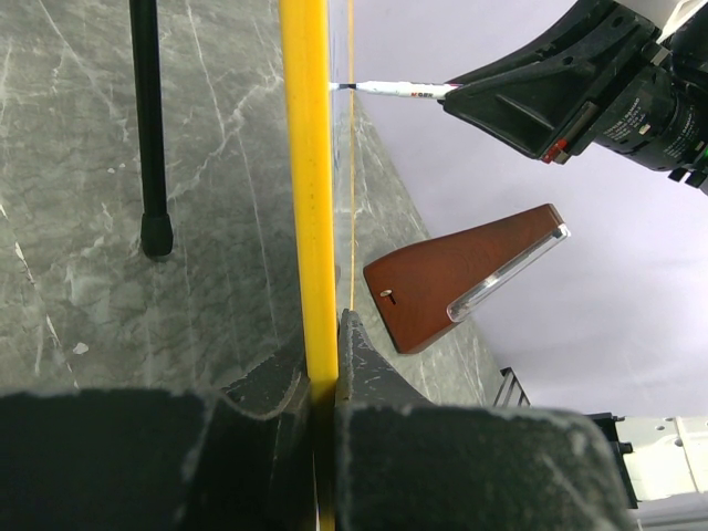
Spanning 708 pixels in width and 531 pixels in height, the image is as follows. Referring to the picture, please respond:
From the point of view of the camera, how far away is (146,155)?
240 millimetres

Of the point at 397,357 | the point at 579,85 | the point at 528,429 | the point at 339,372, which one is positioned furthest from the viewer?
the point at 397,357

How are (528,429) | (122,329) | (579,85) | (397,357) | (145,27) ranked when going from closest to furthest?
(528,429)
(145,27)
(122,329)
(579,85)
(397,357)

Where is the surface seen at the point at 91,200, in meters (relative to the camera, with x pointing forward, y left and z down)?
(0.256, 0.156, -0.040)

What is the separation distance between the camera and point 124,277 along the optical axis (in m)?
0.251

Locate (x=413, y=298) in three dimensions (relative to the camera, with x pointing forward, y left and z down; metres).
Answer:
(0.451, -0.063, 0.031)

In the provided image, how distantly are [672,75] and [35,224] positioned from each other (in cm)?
41.2

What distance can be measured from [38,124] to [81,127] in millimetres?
25

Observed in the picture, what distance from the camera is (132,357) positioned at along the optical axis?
0.767 feet

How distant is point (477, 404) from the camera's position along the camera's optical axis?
1.882ft

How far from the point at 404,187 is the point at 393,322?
13.31 inches

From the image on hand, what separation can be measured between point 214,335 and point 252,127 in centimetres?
24.0

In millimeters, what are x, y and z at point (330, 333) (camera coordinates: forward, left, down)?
(89, 5, 13)

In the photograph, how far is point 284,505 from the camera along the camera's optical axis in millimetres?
65

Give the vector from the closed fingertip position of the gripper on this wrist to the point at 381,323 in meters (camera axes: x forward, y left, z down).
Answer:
(0.316, -0.036, 0.041)

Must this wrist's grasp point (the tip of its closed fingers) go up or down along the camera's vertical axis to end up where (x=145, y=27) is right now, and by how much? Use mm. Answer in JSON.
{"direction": "up", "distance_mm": 139}

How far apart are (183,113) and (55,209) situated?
158mm

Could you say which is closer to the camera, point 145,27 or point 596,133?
point 145,27

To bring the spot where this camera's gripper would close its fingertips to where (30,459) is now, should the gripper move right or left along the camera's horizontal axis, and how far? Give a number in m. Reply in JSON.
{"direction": "left", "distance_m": 0.017}

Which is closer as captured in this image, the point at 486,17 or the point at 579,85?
the point at 579,85

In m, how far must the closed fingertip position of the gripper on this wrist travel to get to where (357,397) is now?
0.073

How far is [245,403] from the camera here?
71 mm

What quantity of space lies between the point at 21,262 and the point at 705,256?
29.81 inches

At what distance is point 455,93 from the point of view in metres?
0.291

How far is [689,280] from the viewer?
23.91 inches

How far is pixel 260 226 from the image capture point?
0.374 metres
